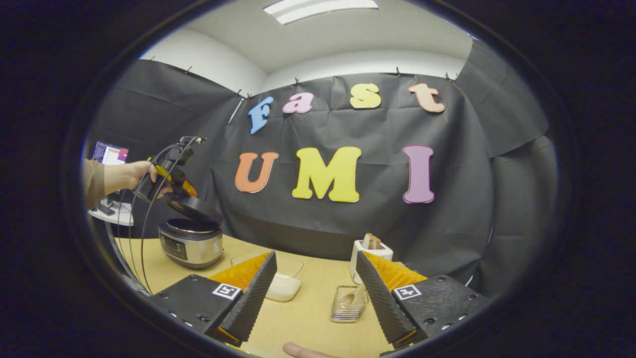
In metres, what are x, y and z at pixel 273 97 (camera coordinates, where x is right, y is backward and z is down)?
(-0.348, -1.134, -0.934)

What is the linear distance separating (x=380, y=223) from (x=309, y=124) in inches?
29.73

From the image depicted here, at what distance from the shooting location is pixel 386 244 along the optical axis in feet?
2.251

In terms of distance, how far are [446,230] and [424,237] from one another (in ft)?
0.417

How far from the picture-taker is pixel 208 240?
0.438 meters

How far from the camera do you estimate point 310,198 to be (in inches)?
32.89

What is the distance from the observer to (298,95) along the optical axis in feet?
3.354

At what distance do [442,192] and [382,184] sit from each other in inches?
12.00

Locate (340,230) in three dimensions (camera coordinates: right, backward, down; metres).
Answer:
(0.122, -0.754, 0.196)

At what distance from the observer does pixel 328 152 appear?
83.6 cm

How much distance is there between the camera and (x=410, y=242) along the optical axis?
0.647 meters

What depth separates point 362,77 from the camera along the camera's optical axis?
84.3 centimetres

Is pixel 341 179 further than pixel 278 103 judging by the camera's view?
No

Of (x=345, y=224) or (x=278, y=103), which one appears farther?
(x=278, y=103)

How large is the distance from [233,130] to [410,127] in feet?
4.284

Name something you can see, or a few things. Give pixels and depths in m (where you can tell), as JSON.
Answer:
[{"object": "wooden table", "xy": [308, 318]}, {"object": "rice cooker", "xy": [191, 244], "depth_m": 0.376}, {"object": "cream toaster", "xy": [370, 250]}, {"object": "chopstick holder", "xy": [350, 304]}]

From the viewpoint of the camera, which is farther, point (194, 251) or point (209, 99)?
point (209, 99)

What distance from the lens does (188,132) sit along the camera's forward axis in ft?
3.067
